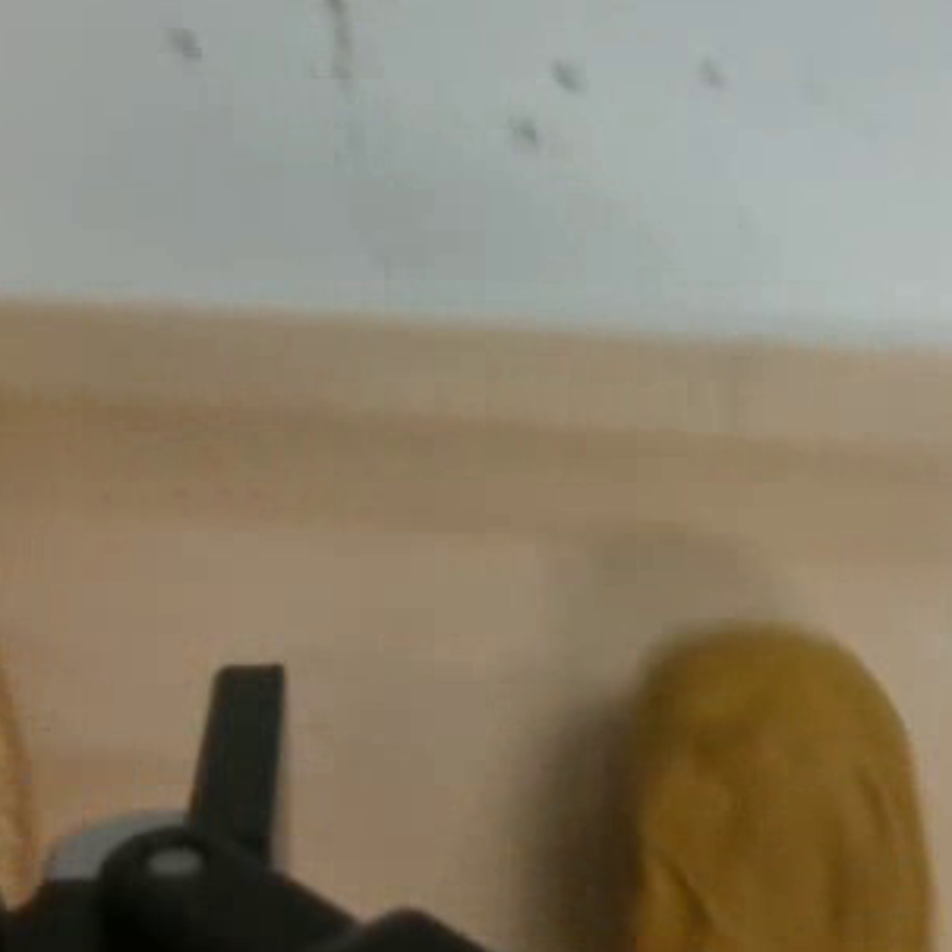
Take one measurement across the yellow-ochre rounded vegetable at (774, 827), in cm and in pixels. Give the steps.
Physical span ≈ 4.4 cm
Edges: (635, 827), (922, 827)
Span in the image = 922 − 635 = 287 px
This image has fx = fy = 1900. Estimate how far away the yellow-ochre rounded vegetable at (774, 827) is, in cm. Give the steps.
Distance from the camera = focal length × physical span ÷ span in the image = 1900 × 4.4 ÷ 287 = 29.1 cm
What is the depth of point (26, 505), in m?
0.378
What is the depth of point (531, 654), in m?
0.360
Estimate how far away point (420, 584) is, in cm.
36.6
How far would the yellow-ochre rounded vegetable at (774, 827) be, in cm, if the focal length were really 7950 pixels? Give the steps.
Distance from the camera = focal length × physical span ÷ span in the image = 7950 × 4.4 ÷ 287 = 121.9 cm
